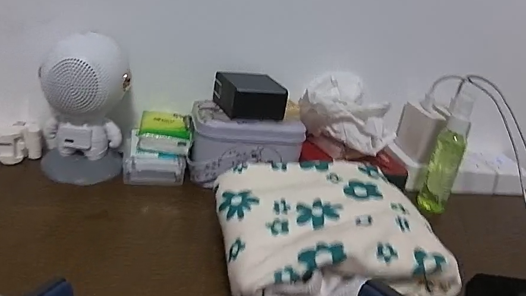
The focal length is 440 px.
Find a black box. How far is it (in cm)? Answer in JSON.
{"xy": [245, 96], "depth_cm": 38.2}
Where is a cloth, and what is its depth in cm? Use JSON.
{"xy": [307, 230], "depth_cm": 26.6}
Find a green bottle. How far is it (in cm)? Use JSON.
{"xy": [446, 158], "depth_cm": 39.5}
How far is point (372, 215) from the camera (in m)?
0.273
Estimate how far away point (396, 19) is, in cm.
41.9
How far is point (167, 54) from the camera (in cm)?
41.6
